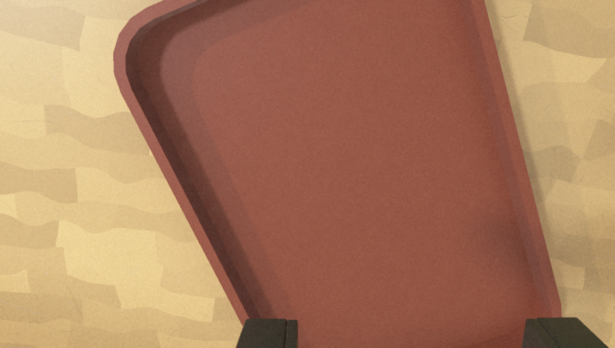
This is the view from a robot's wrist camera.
The photo places the surface at (609, 71) at a depth of 0.243 metres.
The distance separating the tray seen at (346, 165) and the surface at (609, 71) is roughly 0.148 metres.
From the surface at (273, 122) to the surface at (404, 283) it is 0.126 metres.
In camera coordinates, the tray seen at (346, 165) has a depth of 0.252 metres.
The camera's distance to the surface at (209, 96) comes out to 0.239 metres.
The surface at (26, 107) is at a depth of 0.241 metres.
